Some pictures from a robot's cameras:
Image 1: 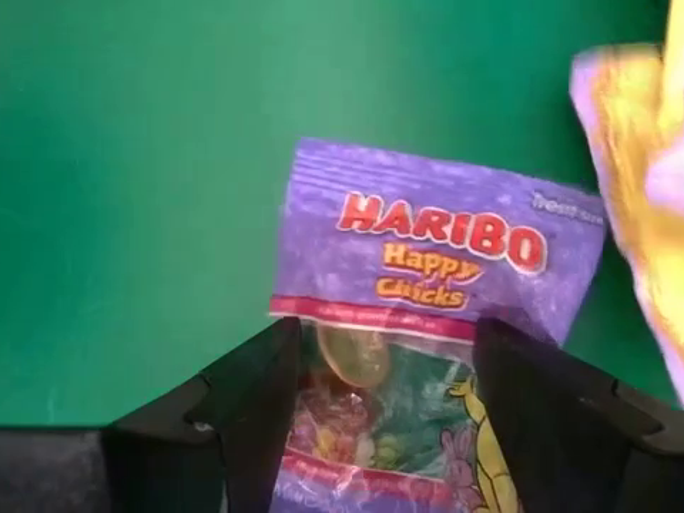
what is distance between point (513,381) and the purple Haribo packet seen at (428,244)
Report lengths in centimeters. 3
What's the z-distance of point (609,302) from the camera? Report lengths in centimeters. 10
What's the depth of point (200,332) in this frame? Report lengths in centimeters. 12
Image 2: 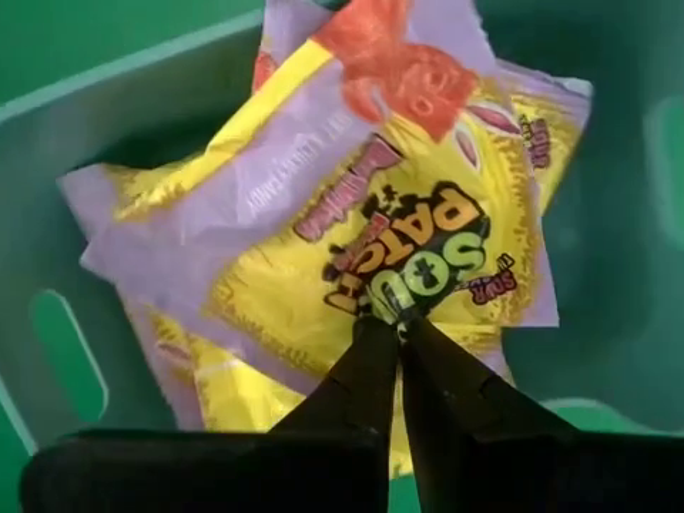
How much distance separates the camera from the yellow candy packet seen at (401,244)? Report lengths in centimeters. 10
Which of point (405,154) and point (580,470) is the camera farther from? point (405,154)
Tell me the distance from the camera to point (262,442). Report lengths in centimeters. 3
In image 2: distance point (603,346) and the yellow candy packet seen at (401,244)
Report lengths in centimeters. 10
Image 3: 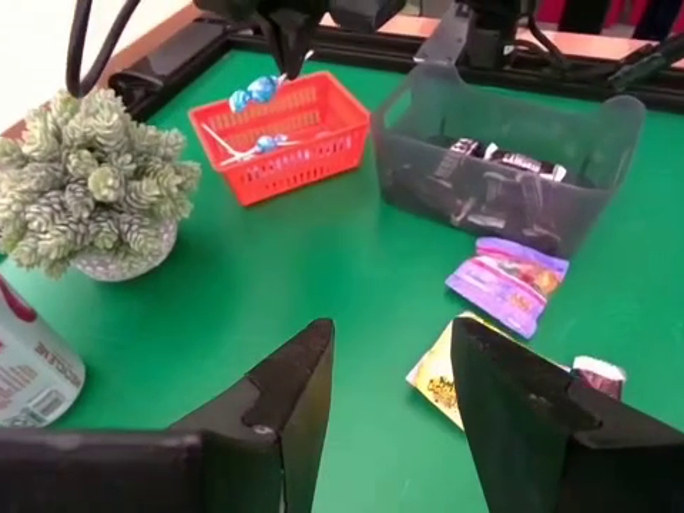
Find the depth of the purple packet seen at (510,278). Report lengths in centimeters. 35
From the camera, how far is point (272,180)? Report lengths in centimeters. 43
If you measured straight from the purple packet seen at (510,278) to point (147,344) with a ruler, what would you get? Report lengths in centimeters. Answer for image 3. 28
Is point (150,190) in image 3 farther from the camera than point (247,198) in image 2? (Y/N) Y
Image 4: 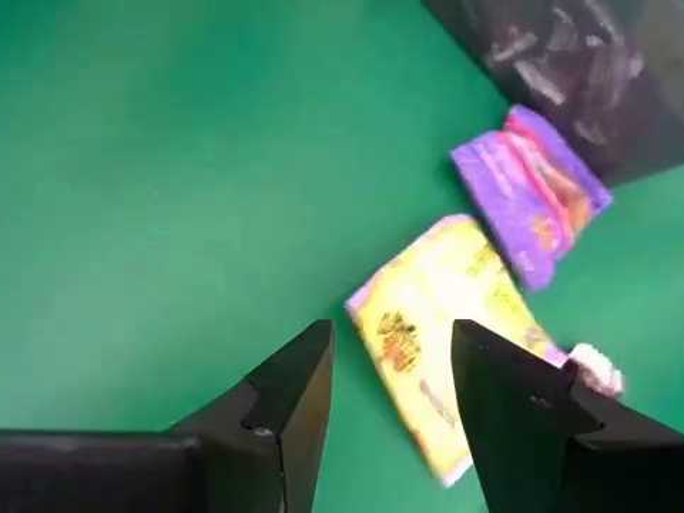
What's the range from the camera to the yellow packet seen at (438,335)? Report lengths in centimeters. 17
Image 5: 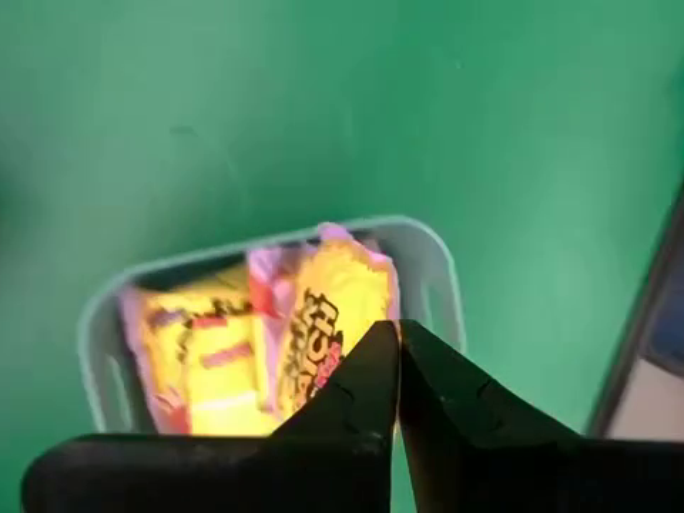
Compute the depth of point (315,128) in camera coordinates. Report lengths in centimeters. 25
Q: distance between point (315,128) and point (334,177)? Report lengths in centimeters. 3
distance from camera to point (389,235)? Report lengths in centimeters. 26
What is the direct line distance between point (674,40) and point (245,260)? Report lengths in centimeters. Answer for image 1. 11
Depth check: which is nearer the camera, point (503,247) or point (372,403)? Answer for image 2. point (372,403)
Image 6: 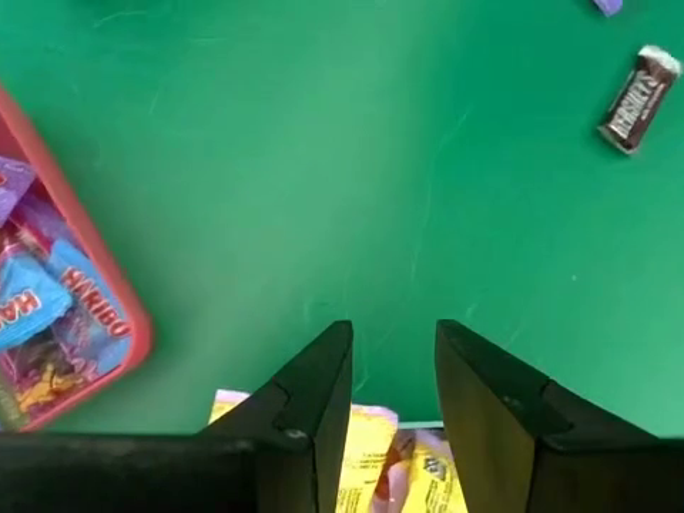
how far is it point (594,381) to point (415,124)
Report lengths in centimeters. 19
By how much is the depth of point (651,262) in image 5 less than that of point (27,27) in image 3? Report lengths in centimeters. 42
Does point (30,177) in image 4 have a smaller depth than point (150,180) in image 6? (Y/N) Y
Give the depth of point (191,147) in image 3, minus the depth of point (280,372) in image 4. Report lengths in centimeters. 44
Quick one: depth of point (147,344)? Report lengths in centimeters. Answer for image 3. 35
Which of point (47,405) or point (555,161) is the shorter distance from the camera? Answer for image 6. point (47,405)
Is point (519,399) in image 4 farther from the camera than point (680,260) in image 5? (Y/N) N
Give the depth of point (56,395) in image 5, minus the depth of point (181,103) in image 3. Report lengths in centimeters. -36
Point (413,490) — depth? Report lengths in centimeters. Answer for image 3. 27
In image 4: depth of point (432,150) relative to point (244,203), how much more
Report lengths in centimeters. 4
